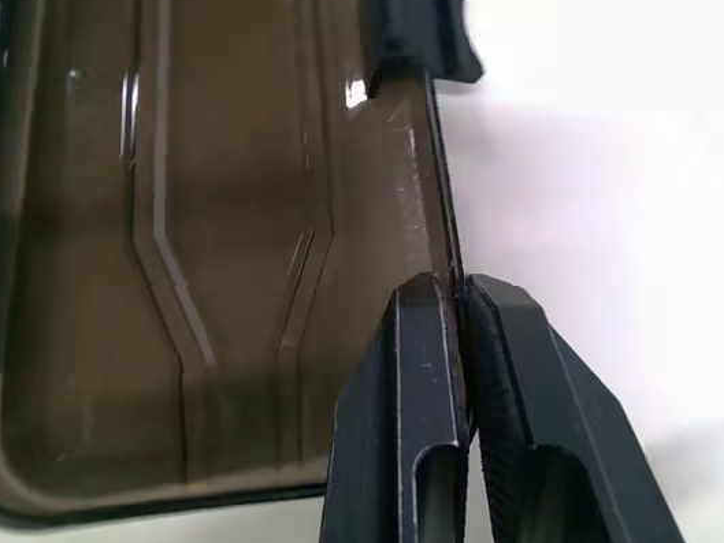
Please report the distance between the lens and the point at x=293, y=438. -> around 0.101m
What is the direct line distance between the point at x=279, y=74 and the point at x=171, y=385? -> around 0.070m
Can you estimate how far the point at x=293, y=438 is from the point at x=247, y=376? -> around 0.014m
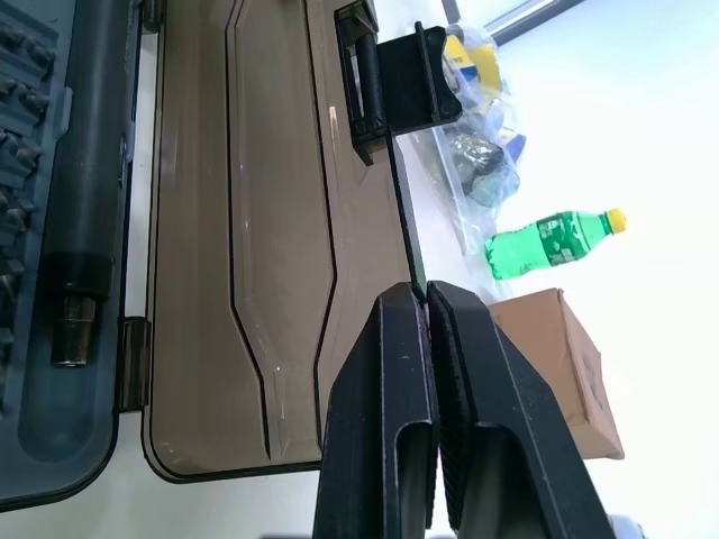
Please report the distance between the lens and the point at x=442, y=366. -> around 0.073m
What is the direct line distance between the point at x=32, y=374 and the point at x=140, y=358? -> around 0.030m
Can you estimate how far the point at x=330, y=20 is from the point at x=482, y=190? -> around 0.425m
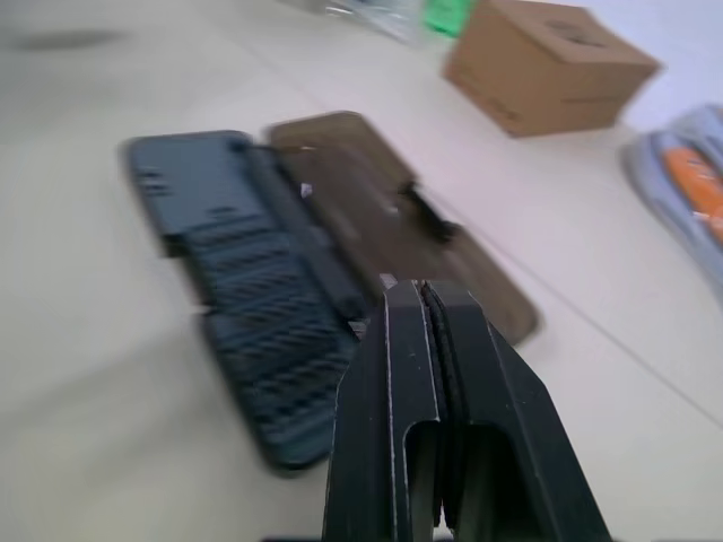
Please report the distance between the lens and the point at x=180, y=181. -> around 0.230m
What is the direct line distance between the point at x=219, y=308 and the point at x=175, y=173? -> around 0.088m
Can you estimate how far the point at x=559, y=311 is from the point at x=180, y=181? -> around 0.235m
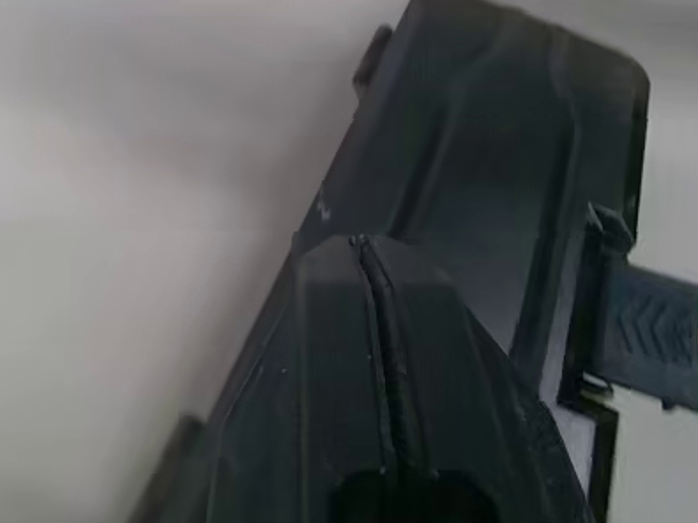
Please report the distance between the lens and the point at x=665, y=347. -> around 0.163m
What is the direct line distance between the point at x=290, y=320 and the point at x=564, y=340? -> around 0.104m
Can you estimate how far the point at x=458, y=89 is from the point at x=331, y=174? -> around 0.048m
